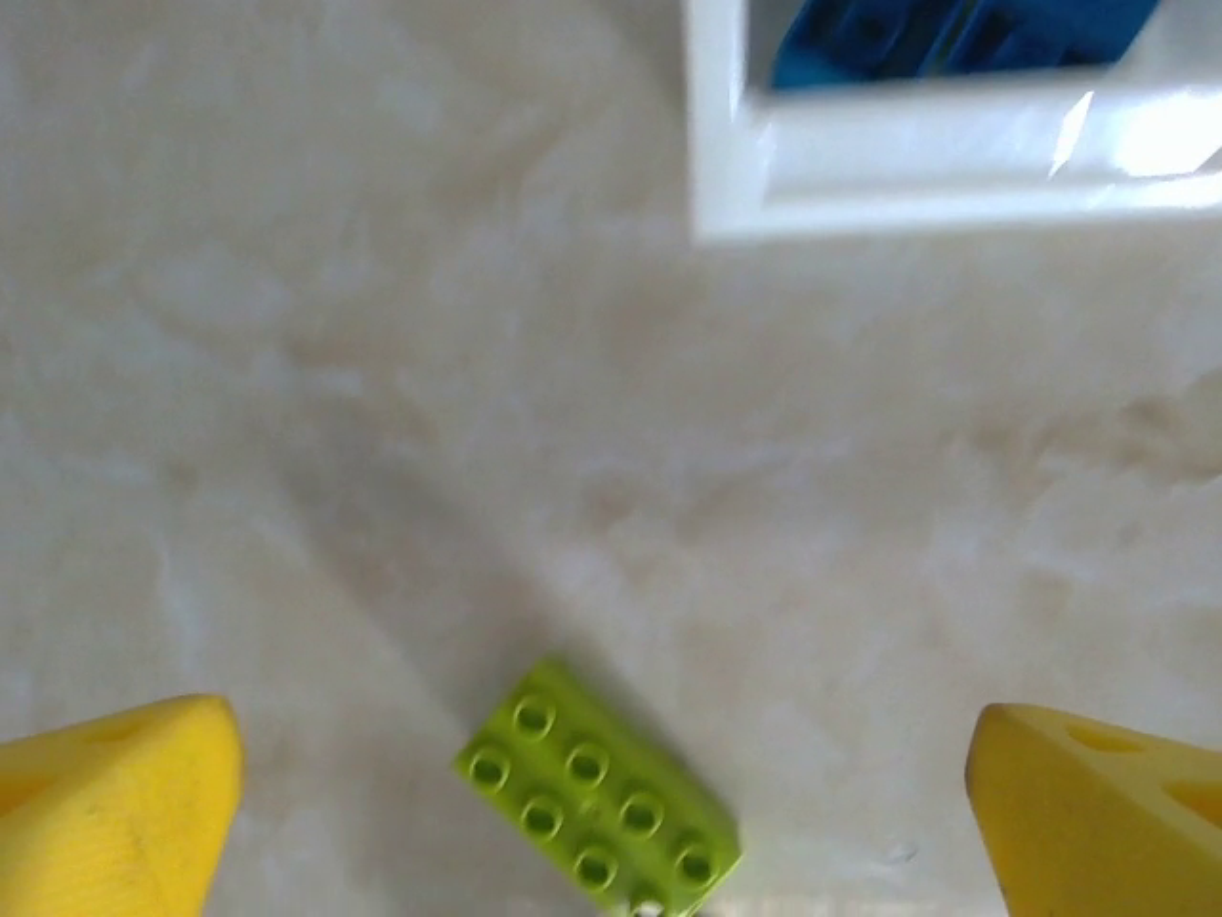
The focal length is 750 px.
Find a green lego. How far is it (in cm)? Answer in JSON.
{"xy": [596, 803], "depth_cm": 17.2}
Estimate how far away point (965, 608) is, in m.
0.182
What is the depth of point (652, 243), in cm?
19.7
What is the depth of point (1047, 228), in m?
0.184
